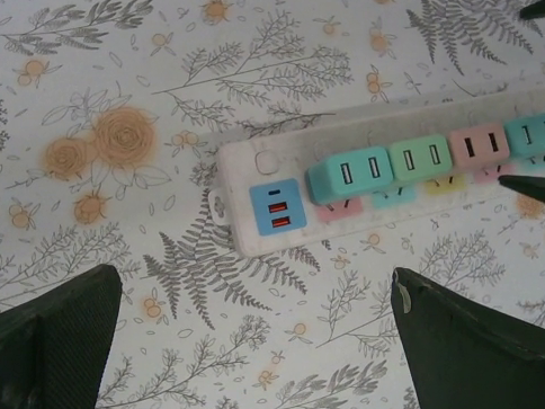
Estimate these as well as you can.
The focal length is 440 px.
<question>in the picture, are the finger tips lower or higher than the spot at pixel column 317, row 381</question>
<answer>Higher</answer>
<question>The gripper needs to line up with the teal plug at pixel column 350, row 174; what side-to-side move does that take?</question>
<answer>5.6 cm right</answer>
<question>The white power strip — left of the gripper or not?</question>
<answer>No</answer>
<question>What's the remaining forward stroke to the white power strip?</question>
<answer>Roughly 14.2 cm</answer>
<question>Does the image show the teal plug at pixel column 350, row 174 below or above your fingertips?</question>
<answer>Above</answer>
